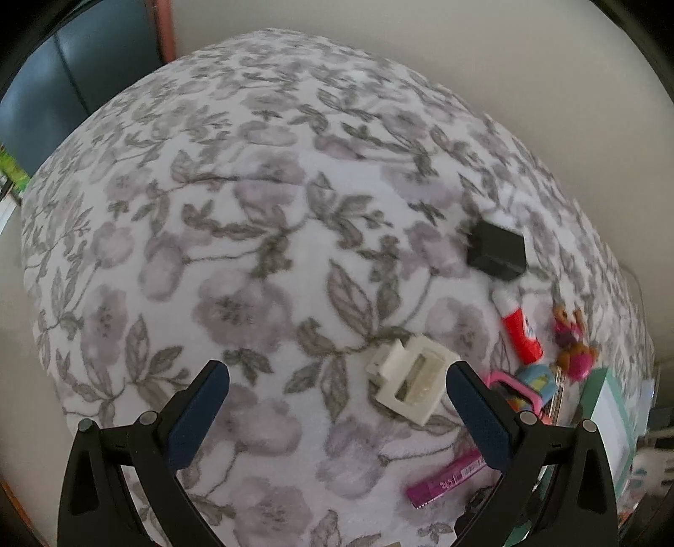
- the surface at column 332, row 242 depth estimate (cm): 19.7
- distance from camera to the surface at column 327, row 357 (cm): 17.0
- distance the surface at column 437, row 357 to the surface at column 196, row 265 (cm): 18.8
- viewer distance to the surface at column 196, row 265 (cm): 17.9
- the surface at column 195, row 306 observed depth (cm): 16.9
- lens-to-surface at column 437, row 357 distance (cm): 16.1
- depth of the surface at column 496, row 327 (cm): 19.3
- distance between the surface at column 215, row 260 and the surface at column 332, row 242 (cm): 9.2
